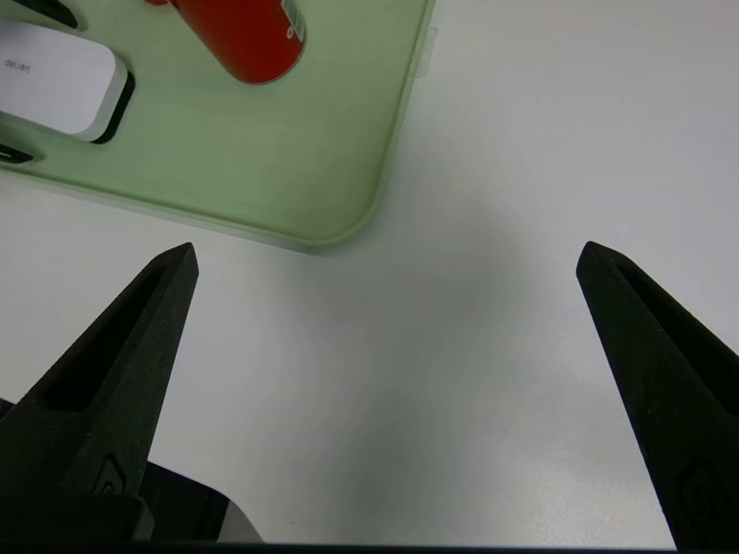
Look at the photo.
As far as I can tell, point (406, 268) is 27 cm from the camera.
Given point (108, 66) and point (414, 392), the farther one from the lens is point (108, 66).
From where the picture was taken, point (738, 515) is about 7 cm away.
The depth of point (163, 201) is 30 cm.
From the viewpoint of this photo, point (341, 217) is 28 cm away.
